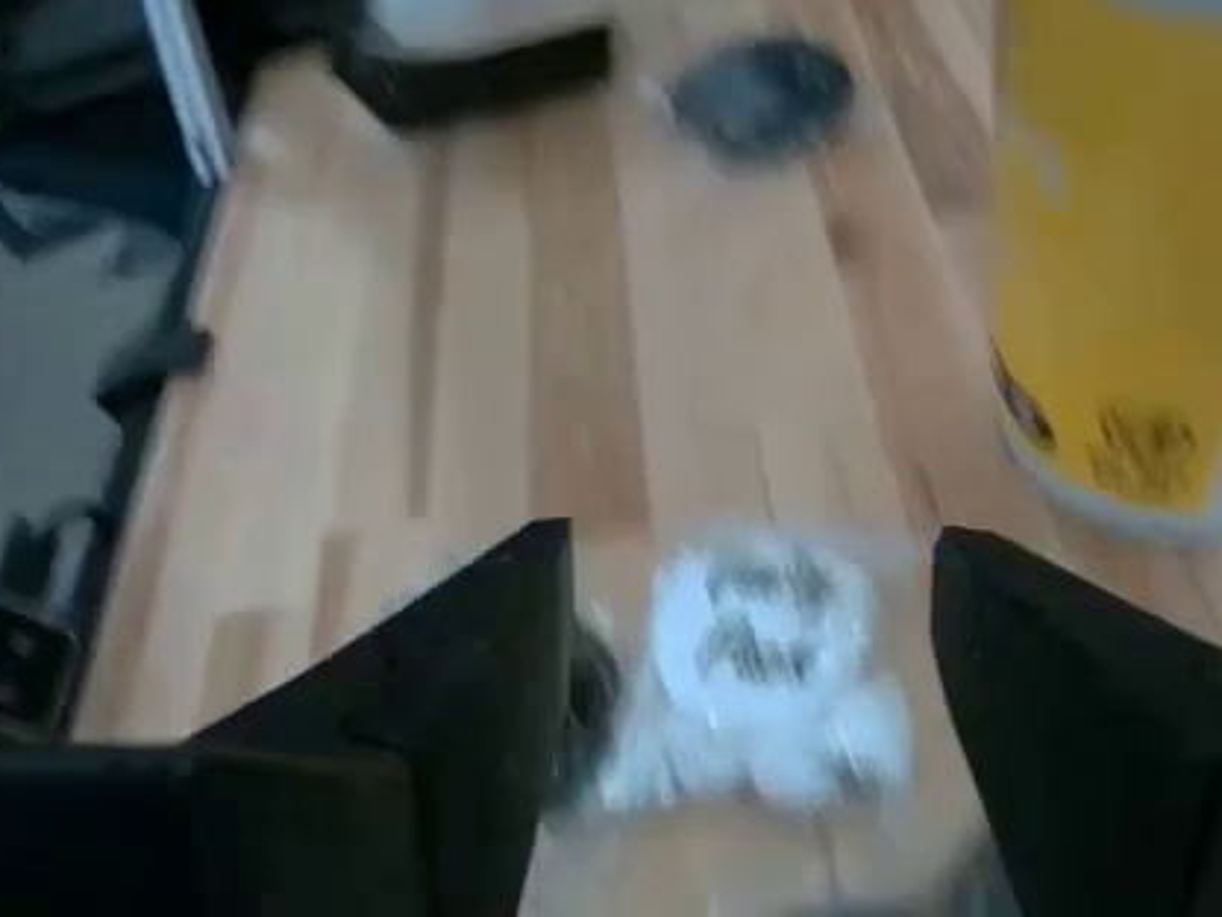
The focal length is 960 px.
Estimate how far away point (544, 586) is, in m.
0.087
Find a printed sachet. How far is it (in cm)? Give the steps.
Position in the image: (756, 639)
Edges: (743, 791), (746, 535)
Apparent size = √((746 − 743)² + (791 − 535)²) = 256 px
Physical size ≈ 7.7 cm
Distance = focal length × physical size / apparent size = 960 × 7.7 / 256 = 28.9 cm
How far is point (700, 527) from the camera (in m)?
0.338
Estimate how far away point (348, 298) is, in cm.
46.2
